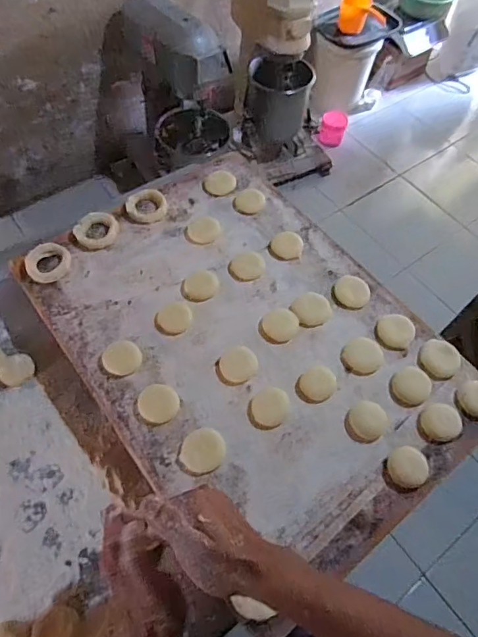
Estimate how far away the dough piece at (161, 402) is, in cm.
56.1
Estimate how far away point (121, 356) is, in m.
0.590
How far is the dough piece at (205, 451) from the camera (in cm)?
53.7
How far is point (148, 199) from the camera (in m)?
0.718
